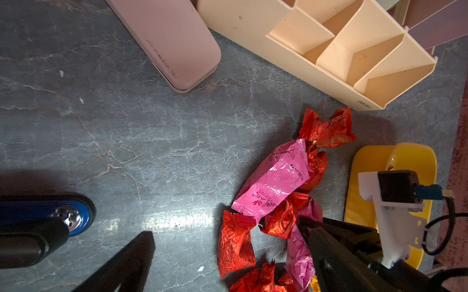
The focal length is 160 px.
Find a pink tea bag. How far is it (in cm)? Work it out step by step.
Location: (280, 174)
Edges: (237, 211), (305, 152)
Apparent size = √((305 − 237)² + (211 − 152)²) = 90 px
True size ≈ 12.3 cm
Depth = focal length × true size ÷ apparent size = 160 × 12.3 ÷ 90 = 21.9 cm
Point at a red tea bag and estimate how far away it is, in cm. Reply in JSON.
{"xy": [236, 257], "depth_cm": 21.7}
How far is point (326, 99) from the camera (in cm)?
29.4
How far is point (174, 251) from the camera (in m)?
0.22
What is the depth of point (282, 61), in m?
0.23
